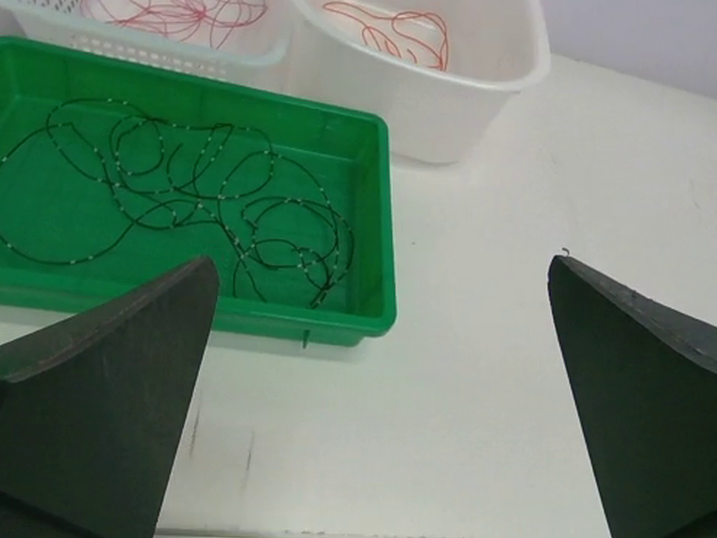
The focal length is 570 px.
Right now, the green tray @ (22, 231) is 42.4cm from the gripper tips.
